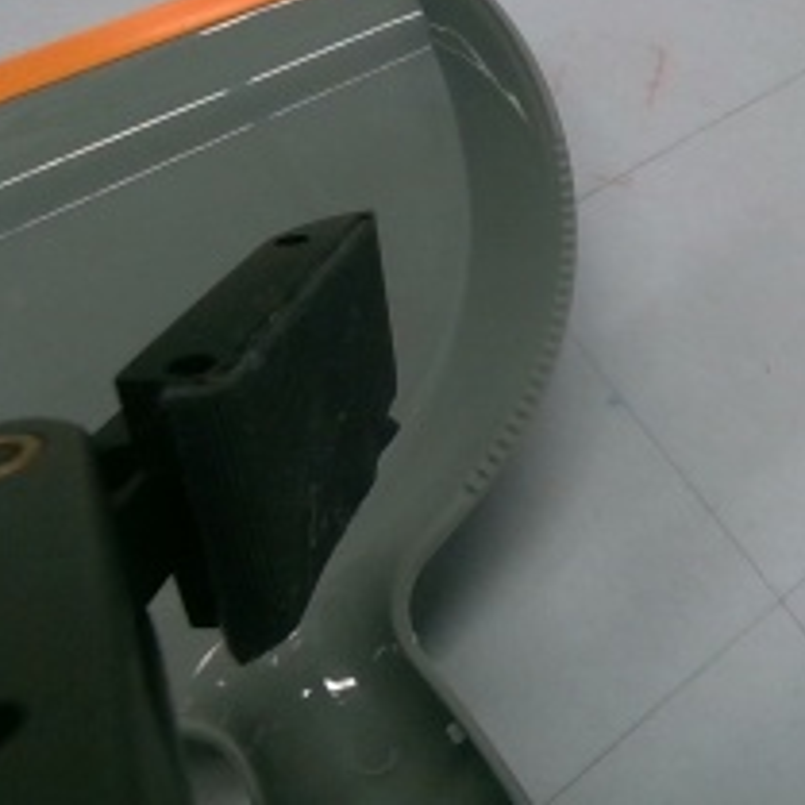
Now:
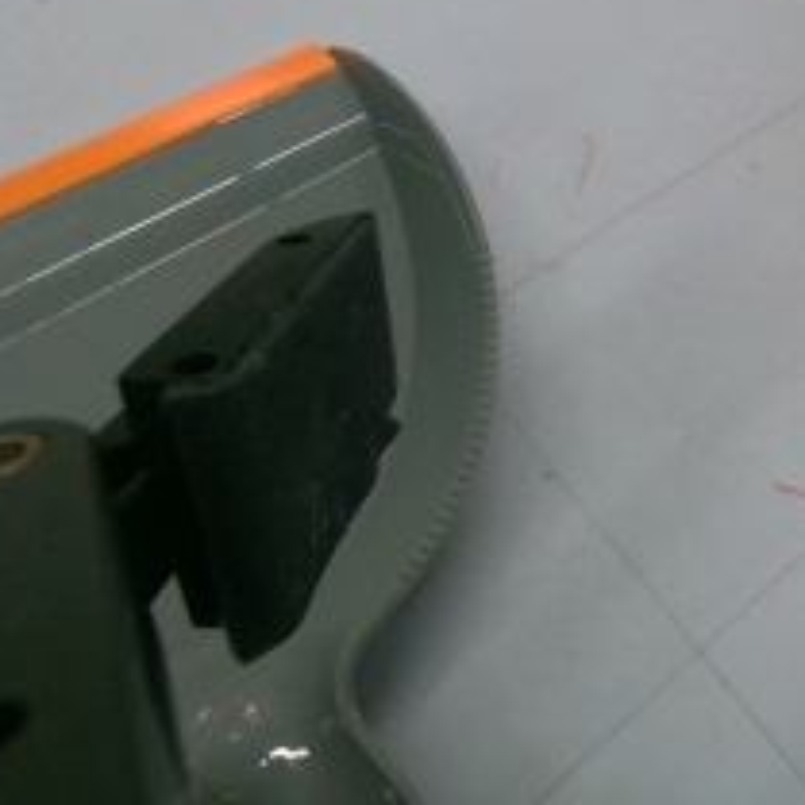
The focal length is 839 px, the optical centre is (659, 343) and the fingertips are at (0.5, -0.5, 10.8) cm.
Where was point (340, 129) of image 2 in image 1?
[393, 24]
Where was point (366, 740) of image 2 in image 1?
[425, 668]
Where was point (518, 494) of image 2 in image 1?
[580, 421]
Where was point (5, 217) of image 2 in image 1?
[23, 96]
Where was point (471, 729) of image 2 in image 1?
[531, 675]
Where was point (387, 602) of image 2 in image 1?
[437, 535]
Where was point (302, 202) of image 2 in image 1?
[344, 103]
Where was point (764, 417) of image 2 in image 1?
out of view
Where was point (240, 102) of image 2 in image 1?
out of view
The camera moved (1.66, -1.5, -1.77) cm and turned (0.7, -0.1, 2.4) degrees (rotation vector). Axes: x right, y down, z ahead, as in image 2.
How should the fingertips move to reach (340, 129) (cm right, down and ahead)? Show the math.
In image 1: (393, 24)
Lens distortion: small
Without the rotation = (393, 24) rotated by (-0.7, 0.1, -2.4) degrees = (383, 47)
Shift in y = 47 - 129 = -82 px
Pixels from centre = 47 - 343 = -296 px
Depth = (focal length * move down - pixels from centre * move ahead) / shift = (839 * (-1.5) - (-296) * (-1.77)) / (-82) = (-1258.5 - 523.92) / (-82) = -1782.42 / (-82) = 21.7 cm
Right of the camera = (x - centre x) * depth / focal length = (340 - 659) * 21.7 / 839 = -8.3 cm
Down from the camera = (y - centre y) * depth / focal length = (129 - 343) * 21.7 / 839 = -5.5 cm
From the fingertips = (right, down, depth) - fingertips = (-8.3, -5.5, 21.7) - (0.5, -0.5, 10.8) = (-8.8, -5.0, 10.9) cm
Between the fingers? no
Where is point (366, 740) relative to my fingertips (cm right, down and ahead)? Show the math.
In image 1: (425, 668)
Lens distortion: small
Without the rotation = (425, 668) rotated by (-0.7, 0.1, -2.4) degrees = (440, 689)
Shift in x = 440 - 366 = 74 px
Pixels from centre = 440 - 659 = -219 px
Depth = (focal length * move right - pixels from centre * move ahead) / shift = (839 * 1.66 - (-219) * (-1.77)) / 74 = (1392.74 - 387.63) / 74 = 1005.11 / 74 = 13.6 cm
Right of the camera = (x - centre x) * depth / focal length = (366 - 659) * 13.6 / 839 = -4.7 cm
Down from the camera = (y - centre y) * depth / focal length = (740 - 343) * 13.6 / 839 = 6.4 cm
From the fingertips = (right, down, depth) - fingertips = (-4.7, 6.4, 13.6) - (0.5, -0.5, 10.8) = (-5.2, 6.9, 2.8) cm
Between the fingers? no
